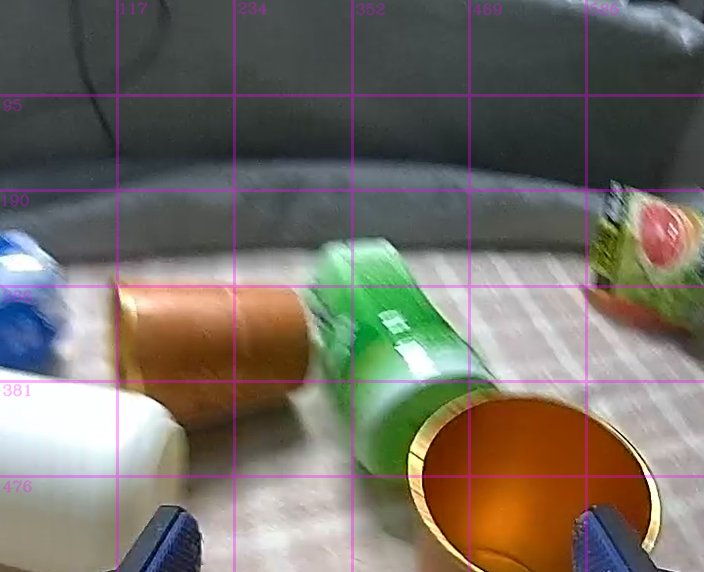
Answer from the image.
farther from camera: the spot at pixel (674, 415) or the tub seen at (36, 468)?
Comparing the tub seen at (36, 468) and the spot at pixel (674, 415), the more distant object is the spot at pixel (674, 415).
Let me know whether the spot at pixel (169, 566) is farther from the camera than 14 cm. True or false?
False.
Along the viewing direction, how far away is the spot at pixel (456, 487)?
The camera is separated from the spot at pixel (456, 487) by 19.0 cm.
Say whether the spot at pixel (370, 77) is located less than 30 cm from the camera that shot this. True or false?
False.
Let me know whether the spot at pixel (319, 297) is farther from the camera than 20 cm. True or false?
True.
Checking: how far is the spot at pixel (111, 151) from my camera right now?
The spot at pixel (111, 151) sits 38.8 cm from the camera.
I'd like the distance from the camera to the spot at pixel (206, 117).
From the viewpoint of this photo, the spot at pixel (206, 117) is 39.6 cm away.
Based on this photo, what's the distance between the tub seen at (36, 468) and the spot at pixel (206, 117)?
Straight-line distance, the tub seen at (36, 468) to the spot at pixel (206, 117): 28.8 cm.
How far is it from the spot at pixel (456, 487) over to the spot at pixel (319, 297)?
The estimated distance from the spot at pixel (319, 297) to the spot at pixel (456, 487) is 13.6 cm.
